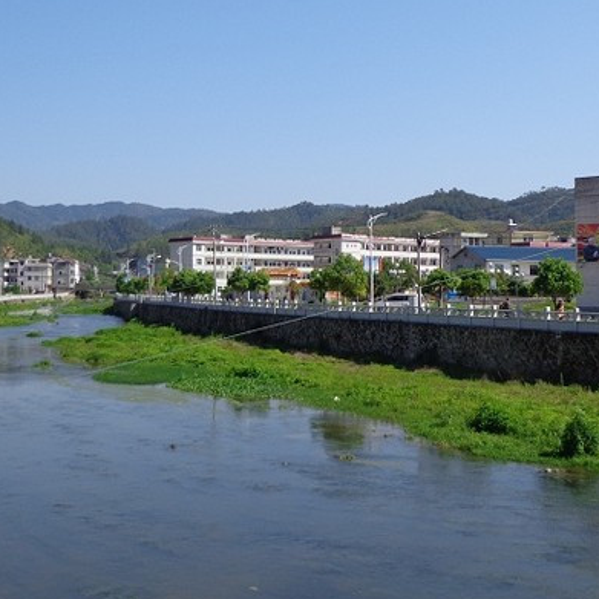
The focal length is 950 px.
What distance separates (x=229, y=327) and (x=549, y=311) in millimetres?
36530

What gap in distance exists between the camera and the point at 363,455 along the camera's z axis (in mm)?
25768

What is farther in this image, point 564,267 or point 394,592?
point 564,267

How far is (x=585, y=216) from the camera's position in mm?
49706

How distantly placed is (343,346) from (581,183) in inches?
606

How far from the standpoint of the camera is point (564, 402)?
31378 millimetres

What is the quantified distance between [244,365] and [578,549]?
105ft

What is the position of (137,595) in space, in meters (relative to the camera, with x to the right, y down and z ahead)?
(-2.54, 4.61, 15.11)

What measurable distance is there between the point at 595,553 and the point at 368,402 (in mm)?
18477

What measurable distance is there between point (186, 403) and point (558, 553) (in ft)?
72.7

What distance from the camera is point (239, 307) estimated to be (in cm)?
7038

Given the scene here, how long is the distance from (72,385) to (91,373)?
16.3 ft

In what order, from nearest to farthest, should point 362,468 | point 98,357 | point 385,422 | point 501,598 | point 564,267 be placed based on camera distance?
1. point 501,598
2. point 362,468
3. point 385,422
4. point 564,267
5. point 98,357

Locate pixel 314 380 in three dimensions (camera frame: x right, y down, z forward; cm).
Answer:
(67, 353, 4169)

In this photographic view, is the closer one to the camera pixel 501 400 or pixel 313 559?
pixel 313 559

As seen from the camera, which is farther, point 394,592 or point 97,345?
point 97,345

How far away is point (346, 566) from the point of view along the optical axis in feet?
53.8

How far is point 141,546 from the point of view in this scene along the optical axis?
1763cm

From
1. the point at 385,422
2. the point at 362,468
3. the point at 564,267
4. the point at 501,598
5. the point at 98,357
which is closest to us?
the point at 501,598

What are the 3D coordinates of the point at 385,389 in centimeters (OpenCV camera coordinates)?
(333, 349, 3711)

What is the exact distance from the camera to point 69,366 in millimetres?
51103

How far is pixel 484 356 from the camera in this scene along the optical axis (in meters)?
39.7

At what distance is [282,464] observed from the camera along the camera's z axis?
2481cm
